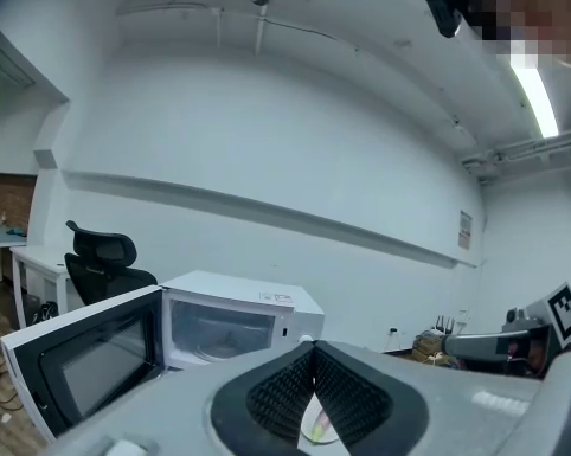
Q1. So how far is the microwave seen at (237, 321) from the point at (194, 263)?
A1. 0.97 m

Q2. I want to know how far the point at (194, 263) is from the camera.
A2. 1.46 m

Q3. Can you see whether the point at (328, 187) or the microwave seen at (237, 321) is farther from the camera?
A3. the point at (328, 187)

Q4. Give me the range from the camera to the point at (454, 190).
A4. 1.91 m

